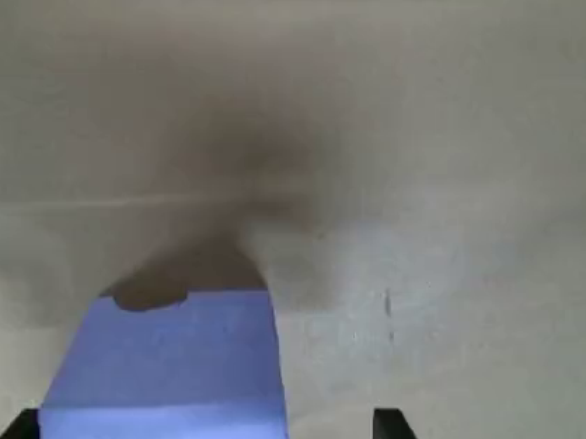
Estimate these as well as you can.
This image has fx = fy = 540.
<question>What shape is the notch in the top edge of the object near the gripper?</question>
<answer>A rounded, shallow curve</answer>
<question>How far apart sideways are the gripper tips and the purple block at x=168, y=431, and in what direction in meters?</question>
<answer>left by 0.009 m</answer>
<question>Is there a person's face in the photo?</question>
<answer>No, there is no face in the photo.</answer>
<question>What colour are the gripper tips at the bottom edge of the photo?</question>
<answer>The gripper tips are black.</answer>
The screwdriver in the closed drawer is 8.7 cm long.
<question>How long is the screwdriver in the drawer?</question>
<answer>The screwdriver is 8.7 cm long.</answer>
